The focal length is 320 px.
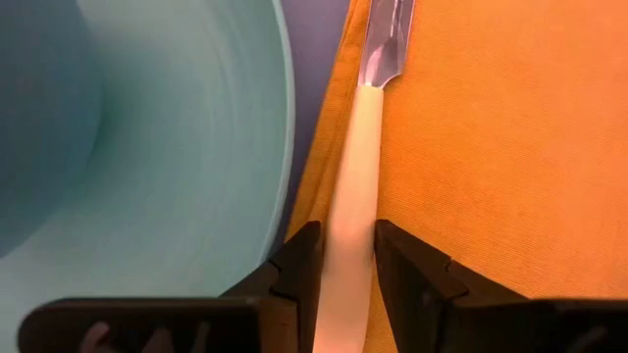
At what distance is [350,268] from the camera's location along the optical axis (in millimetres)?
106

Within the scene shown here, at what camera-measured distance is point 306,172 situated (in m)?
0.120

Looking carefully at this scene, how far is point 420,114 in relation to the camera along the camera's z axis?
0.389 ft

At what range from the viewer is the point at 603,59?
111 millimetres

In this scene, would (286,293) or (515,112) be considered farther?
(515,112)

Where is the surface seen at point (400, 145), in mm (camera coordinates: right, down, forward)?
(31, -12, 118)

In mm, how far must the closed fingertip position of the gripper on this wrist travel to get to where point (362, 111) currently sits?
42

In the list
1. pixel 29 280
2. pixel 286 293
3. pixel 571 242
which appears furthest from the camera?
pixel 29 280

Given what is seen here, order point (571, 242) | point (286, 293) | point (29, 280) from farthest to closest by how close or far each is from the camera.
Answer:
point (29, 280) → point (571, 242) → point (286, 293)

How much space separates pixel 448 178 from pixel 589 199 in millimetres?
46

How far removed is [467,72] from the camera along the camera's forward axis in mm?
118

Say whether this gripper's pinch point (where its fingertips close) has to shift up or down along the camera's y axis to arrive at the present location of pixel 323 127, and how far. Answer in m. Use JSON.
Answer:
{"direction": "up", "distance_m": 0.037}

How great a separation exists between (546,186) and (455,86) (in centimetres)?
4.8

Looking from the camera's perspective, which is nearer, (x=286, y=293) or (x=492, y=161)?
(x=286, y=293)

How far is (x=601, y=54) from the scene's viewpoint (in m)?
0.111

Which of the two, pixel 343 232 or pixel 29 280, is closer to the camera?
pixel 343 232

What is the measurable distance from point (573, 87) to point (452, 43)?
0.147 ft

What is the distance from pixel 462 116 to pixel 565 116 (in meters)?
0.035

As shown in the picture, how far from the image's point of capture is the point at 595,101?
0.110m

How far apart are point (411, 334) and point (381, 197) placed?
0.052 m

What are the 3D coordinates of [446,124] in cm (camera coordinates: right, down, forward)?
(4.8, -2.0, 11.7)

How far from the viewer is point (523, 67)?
0.379ft

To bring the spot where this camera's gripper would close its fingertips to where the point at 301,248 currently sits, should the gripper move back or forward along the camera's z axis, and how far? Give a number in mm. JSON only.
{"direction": "back", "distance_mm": 29}

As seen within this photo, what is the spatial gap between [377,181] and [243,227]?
52mm

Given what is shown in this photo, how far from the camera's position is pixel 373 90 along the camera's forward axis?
0.372ft

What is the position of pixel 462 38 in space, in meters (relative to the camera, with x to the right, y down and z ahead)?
(0.056, -0.053, 0.119)

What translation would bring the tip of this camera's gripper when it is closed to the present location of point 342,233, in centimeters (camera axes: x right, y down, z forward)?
(-0.2, 0.0, -0.3)
